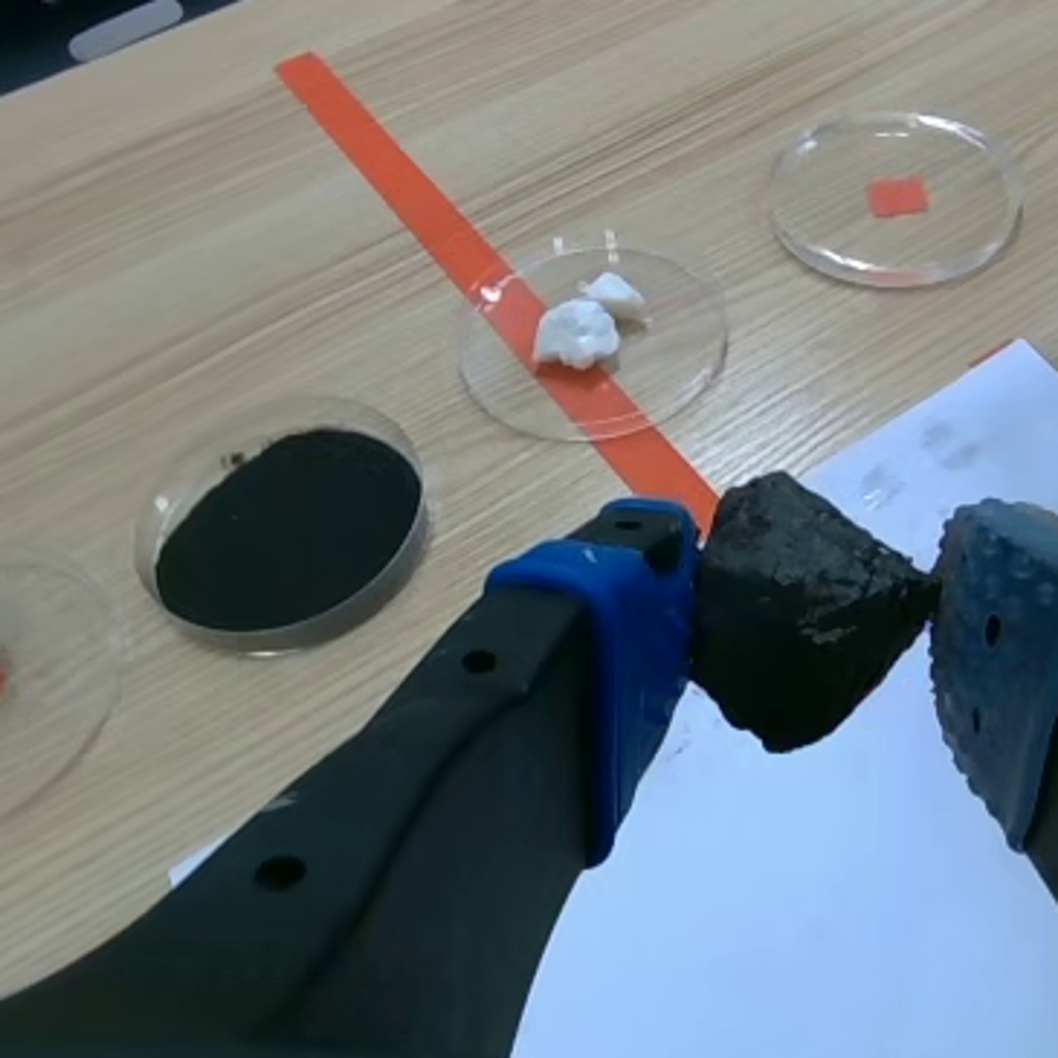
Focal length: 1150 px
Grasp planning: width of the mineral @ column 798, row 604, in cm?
About 2.8 cm across.
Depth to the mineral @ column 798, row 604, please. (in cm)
About 13.8 cm from the camera.
